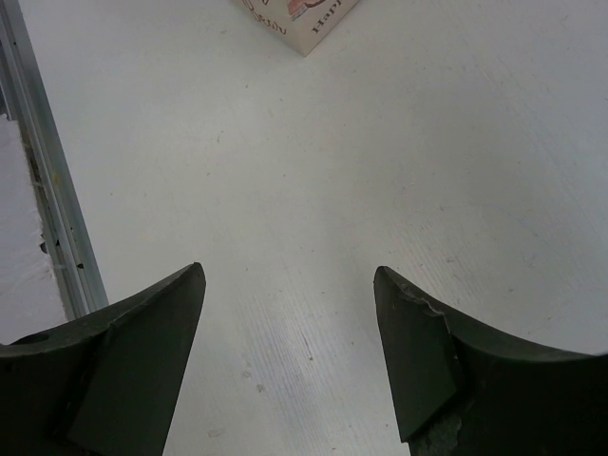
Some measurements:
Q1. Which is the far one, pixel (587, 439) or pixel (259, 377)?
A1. pixel (259, 377)

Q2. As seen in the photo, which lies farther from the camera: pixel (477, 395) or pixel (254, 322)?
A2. pixel (254, 322)

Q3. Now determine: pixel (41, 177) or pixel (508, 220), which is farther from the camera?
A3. pixel (41, 177)

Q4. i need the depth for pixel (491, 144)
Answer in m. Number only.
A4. 0.291

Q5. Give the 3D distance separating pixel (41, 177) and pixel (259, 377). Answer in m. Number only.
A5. 0.312

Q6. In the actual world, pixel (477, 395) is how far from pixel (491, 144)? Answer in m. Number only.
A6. 0.275

